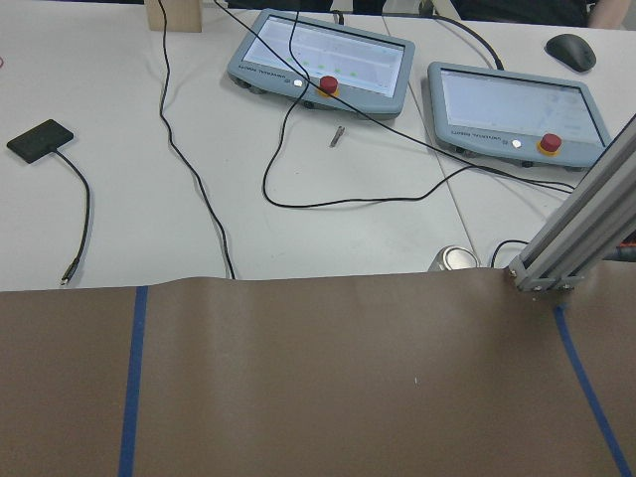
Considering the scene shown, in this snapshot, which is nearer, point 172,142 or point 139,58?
point 172,142

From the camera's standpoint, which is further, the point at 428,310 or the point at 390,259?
the point at 390,259

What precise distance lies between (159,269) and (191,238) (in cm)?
5.7

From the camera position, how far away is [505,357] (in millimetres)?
430

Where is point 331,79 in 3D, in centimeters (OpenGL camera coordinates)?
(2.1, 25.5, -73.3)

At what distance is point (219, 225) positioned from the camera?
0.607m

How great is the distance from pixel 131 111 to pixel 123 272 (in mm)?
288

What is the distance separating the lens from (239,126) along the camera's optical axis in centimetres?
71.8

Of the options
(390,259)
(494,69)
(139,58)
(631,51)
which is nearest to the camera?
(390,259)

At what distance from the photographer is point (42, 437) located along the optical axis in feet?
1.125

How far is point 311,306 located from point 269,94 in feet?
1.505

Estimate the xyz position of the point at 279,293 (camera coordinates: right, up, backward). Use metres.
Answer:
(-0.036, -0.050, -0.437)

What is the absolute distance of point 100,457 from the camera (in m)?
0.341

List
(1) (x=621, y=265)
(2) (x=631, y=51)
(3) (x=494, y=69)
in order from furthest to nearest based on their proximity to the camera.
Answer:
1. (2) (x=631, y=51)
2. (3) (x=494, y=69)
3. (1) (x=621, y=265)

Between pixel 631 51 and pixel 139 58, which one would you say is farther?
pixel 631 51

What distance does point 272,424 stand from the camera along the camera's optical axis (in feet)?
1.212

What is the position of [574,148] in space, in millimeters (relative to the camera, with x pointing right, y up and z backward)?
(409, 147, -733)

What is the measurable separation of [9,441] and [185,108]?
52.5cm

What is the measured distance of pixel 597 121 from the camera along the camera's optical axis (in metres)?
0.782

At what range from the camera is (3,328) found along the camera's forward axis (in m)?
0.386

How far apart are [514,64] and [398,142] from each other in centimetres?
37.3

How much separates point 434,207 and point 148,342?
17.38 inches

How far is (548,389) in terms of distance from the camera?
418 mm
